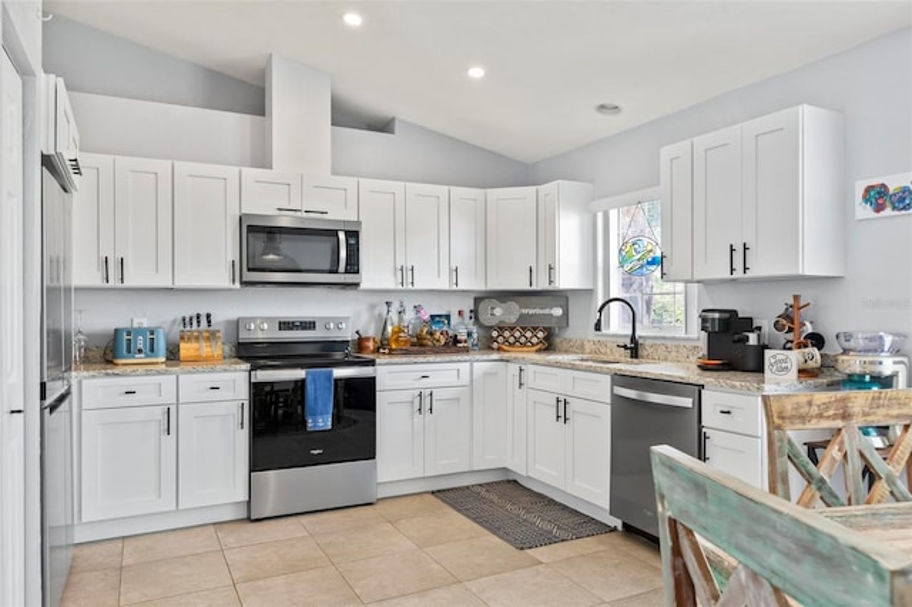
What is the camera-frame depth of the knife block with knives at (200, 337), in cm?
415.2
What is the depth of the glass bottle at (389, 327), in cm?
484.4
